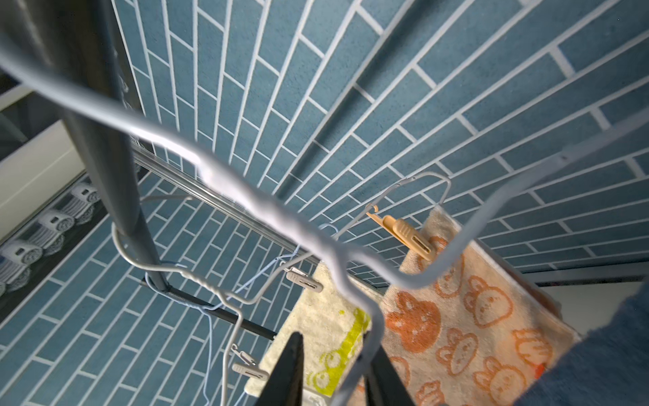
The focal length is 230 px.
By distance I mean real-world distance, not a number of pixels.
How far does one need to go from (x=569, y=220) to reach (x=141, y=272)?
89.6 centimetres

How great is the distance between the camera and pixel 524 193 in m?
0.345

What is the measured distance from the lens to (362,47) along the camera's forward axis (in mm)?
270

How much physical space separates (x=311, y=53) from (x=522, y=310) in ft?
1.170

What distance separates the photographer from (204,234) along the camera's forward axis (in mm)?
683

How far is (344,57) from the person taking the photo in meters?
0.285

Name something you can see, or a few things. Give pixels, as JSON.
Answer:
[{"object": "white hanger", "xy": [217, 175]}]

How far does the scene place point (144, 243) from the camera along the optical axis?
17.2 centimetres

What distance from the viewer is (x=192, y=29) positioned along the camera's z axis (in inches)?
12.69

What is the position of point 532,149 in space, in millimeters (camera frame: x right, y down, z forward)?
(263, -73, 292)

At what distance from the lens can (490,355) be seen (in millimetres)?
228

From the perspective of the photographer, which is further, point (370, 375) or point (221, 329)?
point (221, 329)

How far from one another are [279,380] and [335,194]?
44.8cm

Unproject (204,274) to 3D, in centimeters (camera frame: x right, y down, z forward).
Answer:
(-35.4, 17.2, 65.3)

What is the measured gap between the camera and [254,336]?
671mm

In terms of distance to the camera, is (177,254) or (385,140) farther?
(177,254)

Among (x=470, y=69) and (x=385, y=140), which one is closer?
(x=470, y=69)

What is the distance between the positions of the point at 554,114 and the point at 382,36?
20.9cm
